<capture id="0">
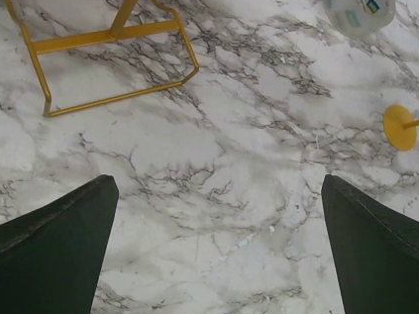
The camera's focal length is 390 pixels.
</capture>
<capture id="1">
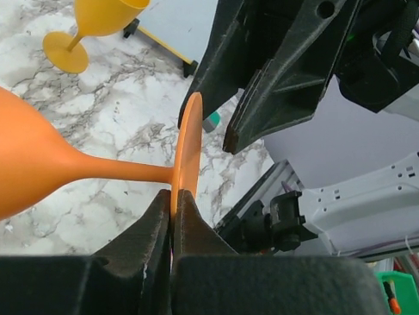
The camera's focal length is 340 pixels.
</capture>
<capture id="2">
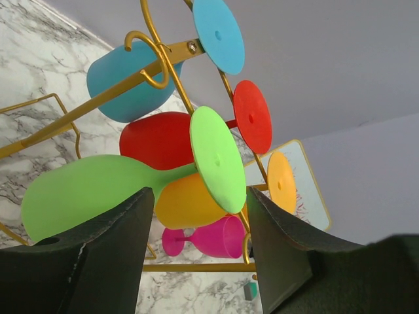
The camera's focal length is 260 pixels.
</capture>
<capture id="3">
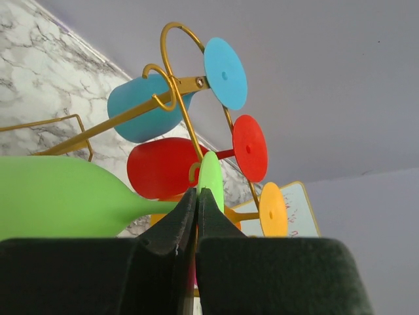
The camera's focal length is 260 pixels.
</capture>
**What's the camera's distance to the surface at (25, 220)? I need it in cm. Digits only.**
13

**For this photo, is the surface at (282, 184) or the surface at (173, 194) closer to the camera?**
surface at (173, 194)

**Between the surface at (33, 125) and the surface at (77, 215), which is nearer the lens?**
surface at (77, 215)

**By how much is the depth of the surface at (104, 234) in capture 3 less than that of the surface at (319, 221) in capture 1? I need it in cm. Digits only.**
39

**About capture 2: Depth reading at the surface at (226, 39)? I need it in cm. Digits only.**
24

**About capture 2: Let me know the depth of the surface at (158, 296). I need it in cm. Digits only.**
53

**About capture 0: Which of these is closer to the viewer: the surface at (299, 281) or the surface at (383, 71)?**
surface at (299, 281)

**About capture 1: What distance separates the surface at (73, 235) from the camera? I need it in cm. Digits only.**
42

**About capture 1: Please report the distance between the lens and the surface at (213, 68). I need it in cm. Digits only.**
17

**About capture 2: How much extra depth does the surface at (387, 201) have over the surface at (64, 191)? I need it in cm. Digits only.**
66

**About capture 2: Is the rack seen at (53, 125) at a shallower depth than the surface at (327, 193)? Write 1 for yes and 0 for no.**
1

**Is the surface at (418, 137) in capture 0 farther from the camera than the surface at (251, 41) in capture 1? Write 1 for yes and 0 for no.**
1

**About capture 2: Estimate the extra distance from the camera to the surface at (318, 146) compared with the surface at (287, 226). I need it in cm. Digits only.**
94

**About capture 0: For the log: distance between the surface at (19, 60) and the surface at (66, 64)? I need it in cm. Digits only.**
4

